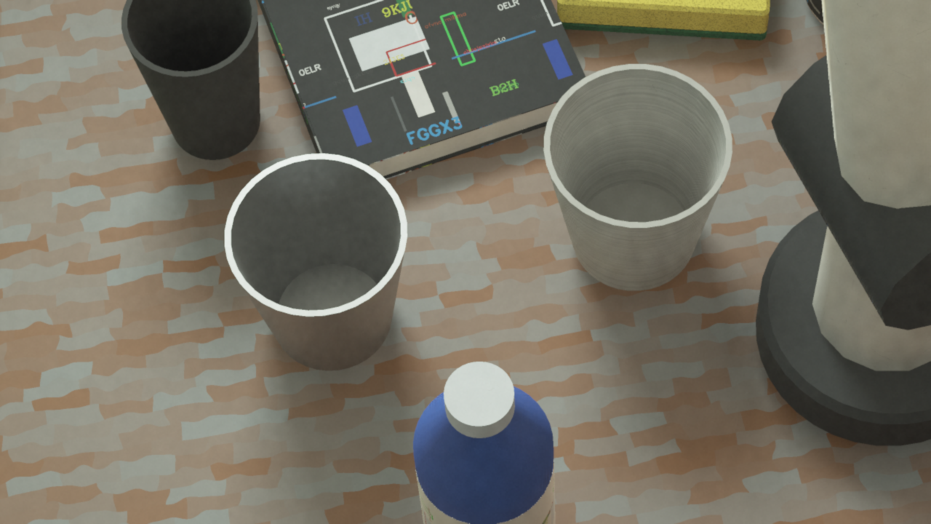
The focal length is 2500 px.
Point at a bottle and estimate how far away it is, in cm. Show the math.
Pixel: (484, 453)
Edges: (413, 444), (552, 442)
Size in pixels = √((552 - 413)² + (444 - 442)²) = 139 px
Real size ≈ 6.2 cm
Depth = focal length × real size / size in pixels = 2500 × 6.2 / 139 = 111.5 cm
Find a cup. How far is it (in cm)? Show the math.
Pixel: (320, 256)
Edges: (271, 166), (384, 340)
Size in pixels = √((384 - 271)² + (340 - 166)²) = 207 px
Real size ≈ 10.8 cm
Depth = focal length × real size / size in pixels = 2500 × 10.8 / 207 = 130.4 cm
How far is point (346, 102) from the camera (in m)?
1.320
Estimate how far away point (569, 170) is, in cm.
126.7
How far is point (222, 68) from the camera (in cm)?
123.9
